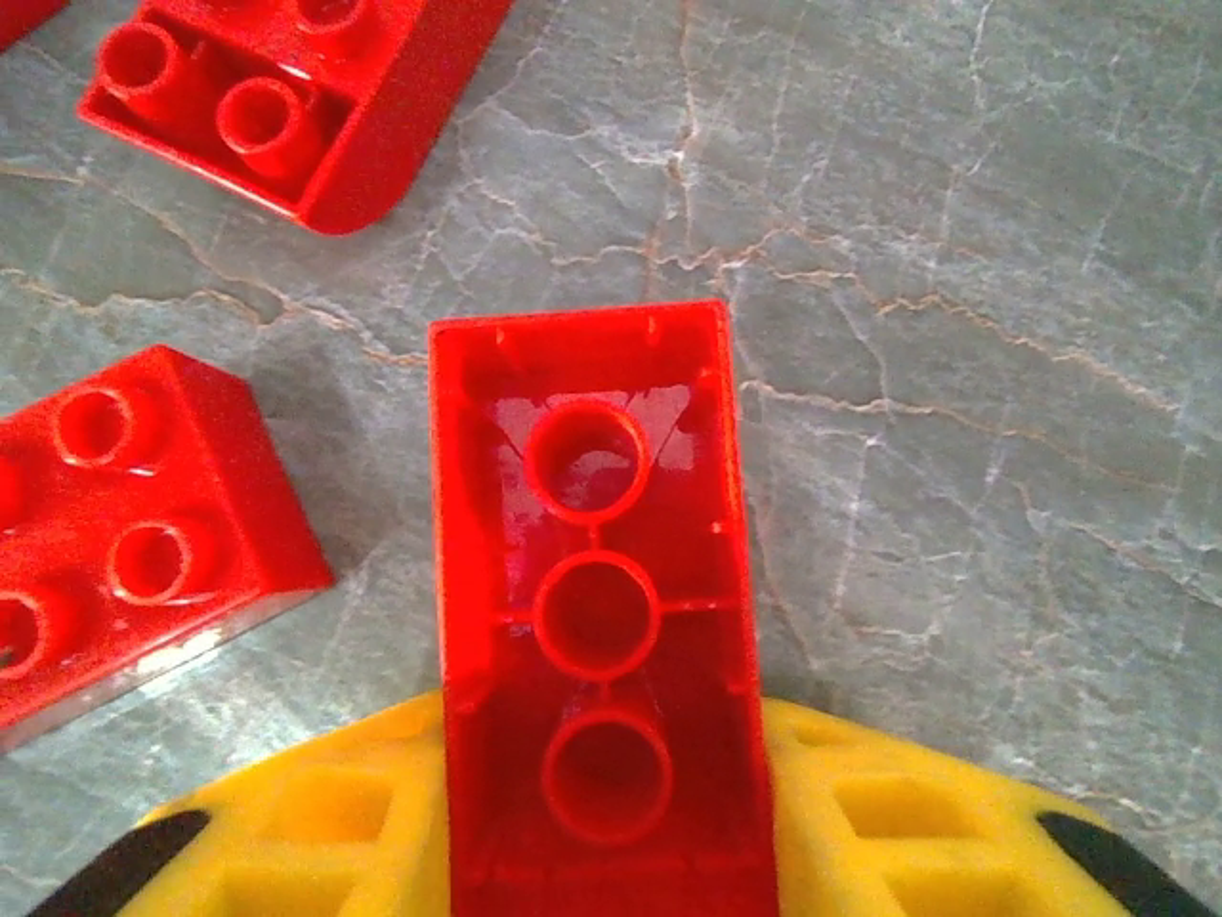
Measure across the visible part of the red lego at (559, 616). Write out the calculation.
Actual span ≈ 3.1 cm
Edges: (441, 621), (751, 608)
Span in pixels = sqrt((751 - 441)^2 + (621 - 608)^2) = 310 px
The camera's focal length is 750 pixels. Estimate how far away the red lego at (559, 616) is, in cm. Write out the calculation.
Distance from the camera = focal length * actual span / span in pixels = 750 * 3.1 / 310 = 7.5 cm
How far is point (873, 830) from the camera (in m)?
0.072
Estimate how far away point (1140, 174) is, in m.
0.104
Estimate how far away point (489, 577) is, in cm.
8.2
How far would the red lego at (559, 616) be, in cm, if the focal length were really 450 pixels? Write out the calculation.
Distance from the camera = focal length * actual span / span in pixels = 450 * 3.1 / 310 = 4.5 cm
